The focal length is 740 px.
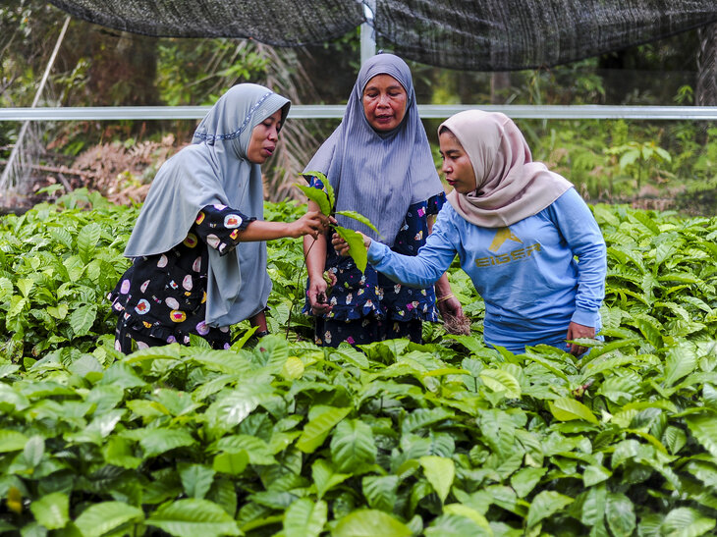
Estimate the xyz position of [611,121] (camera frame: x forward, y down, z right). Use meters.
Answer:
(8.57, -1.72, 2.95)

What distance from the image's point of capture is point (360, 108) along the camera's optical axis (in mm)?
3059

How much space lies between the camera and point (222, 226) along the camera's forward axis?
2639 mm

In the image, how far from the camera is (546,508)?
1.65 metres

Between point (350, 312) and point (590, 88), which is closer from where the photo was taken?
point (350, 312)

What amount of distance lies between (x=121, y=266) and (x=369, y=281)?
5.50 ft

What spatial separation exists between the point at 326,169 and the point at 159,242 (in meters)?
0.75

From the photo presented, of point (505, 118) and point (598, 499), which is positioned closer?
point (598, 499)

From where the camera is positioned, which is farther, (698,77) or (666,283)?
(698,77)

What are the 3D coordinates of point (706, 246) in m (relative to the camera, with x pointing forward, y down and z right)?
(4.12, -0.12, 1.95)

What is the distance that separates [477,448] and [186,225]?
139 centimetres

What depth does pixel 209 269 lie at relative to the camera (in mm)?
2771

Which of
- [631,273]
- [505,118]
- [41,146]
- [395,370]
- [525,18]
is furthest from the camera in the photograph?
[41,146]

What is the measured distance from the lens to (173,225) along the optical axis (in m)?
2.72

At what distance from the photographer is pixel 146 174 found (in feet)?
27.5

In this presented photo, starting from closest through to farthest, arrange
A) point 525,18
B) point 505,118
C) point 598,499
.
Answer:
point 598,499 < point 505,118 < point 525,18

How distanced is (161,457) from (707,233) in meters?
4.07

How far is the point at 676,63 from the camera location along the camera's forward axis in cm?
982

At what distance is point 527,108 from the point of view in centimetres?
674

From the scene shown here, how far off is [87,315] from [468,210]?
191 cm

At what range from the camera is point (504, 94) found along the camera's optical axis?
8.91 meters

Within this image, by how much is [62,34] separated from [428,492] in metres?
8.73

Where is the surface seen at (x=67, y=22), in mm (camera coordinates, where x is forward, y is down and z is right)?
(8828, -2959, -3496)
